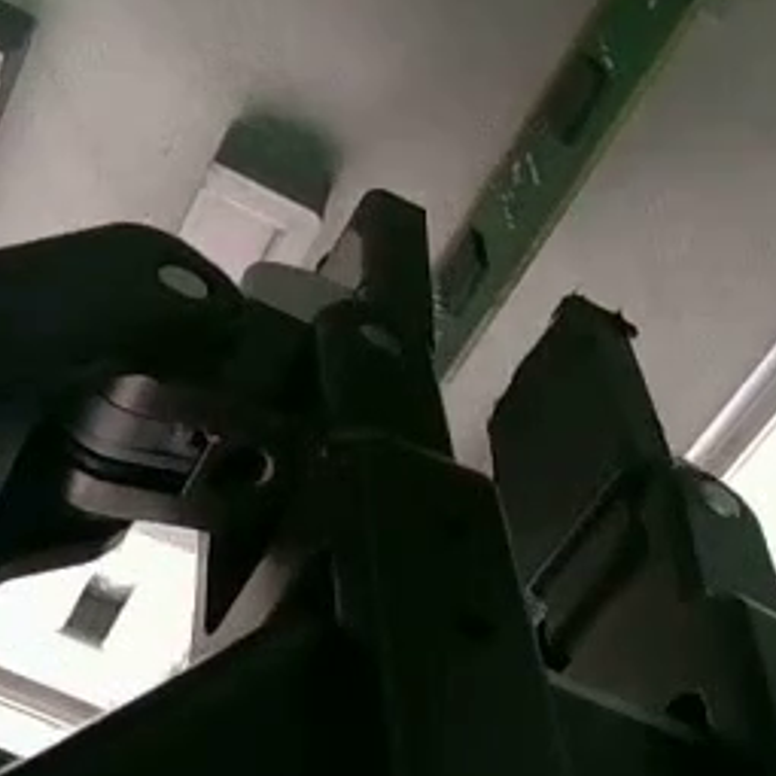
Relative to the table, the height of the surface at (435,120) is 0 millimeters.
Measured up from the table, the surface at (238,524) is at 81 millimeters.
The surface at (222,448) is 80 millimeters above the table.
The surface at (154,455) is 82 millimeters above the table.
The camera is 167 millimeters above the table.
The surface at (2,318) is 84 millimeters above the table.
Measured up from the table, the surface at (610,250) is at 0 millimeters.
